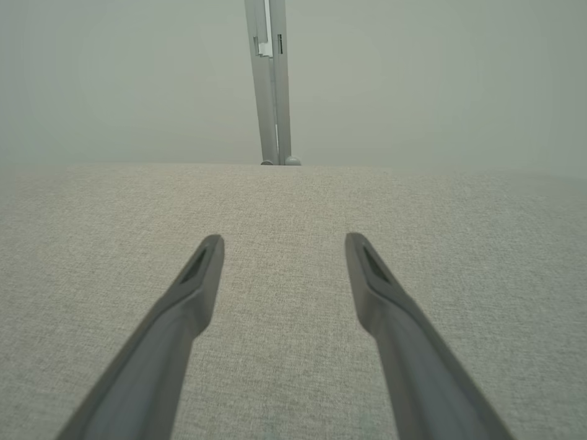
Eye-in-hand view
1. How much distance separates the camera from the spot at [453, 330]? Use m.
0.20 meters
2. Between the spot at [142, 393] and the spot at [121, 251], which is at greater depth?
the spot at [121, 251]
3. Work out how far the spot at [342, 369] is from the camera's viewpoint. Use m.
0.18 meters
4. Which is closer to the camera if you compare the spot at [86, 124] and the spot at [279, 30]?
the spot at [279, 30]
